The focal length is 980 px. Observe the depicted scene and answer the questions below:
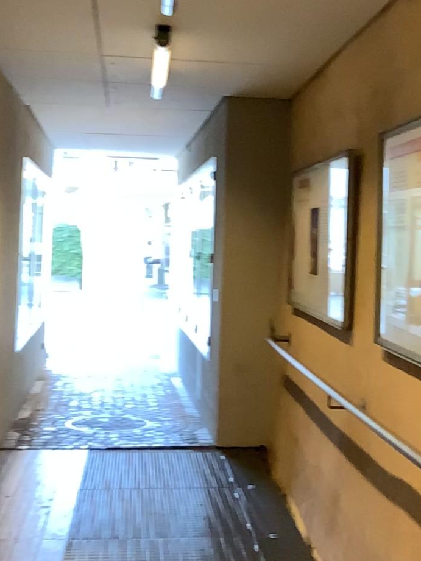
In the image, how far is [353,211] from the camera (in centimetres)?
463

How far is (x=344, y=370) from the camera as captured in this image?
15.7ft

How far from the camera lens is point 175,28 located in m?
4.68

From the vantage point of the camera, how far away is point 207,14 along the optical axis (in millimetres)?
4443

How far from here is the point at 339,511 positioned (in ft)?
15.1

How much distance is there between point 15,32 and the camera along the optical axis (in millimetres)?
4779

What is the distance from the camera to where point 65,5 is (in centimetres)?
426

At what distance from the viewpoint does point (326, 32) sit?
481cm
